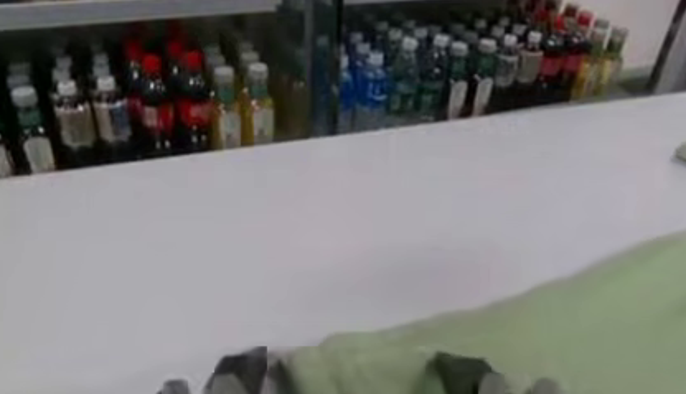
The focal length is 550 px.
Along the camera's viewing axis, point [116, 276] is 26 cm out.
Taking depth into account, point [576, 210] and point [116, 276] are 27 cm apart.
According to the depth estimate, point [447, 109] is 134 cm from the camera.
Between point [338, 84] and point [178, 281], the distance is 87 cm.
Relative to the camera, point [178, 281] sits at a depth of 27 cm.
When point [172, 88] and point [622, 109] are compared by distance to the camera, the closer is point [622, 109].
